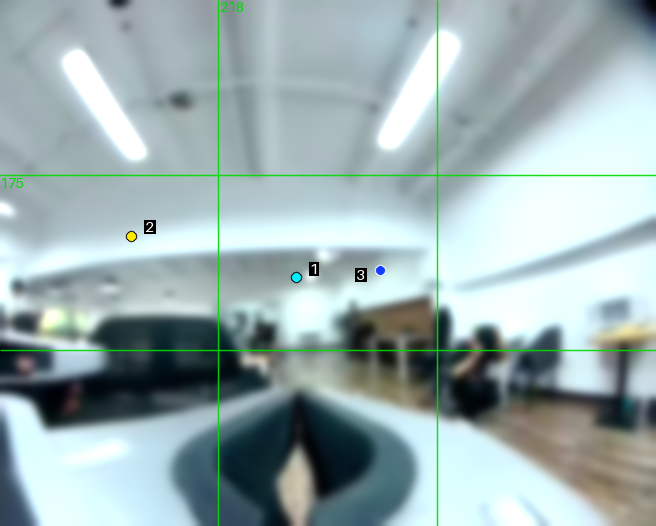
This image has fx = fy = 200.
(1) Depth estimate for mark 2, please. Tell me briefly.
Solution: The distance between the lens and mark 2 is 2.21 m.
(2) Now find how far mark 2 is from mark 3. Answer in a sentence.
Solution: The real-world distance between mark 3 and mark 2 is approximately 5.39 m.
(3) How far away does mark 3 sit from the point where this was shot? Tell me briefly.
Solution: The camera depth at mark 3 is 5.23 m.
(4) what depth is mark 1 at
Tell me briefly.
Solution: Mark 1 lies at roughly 5.65 m from the camera.
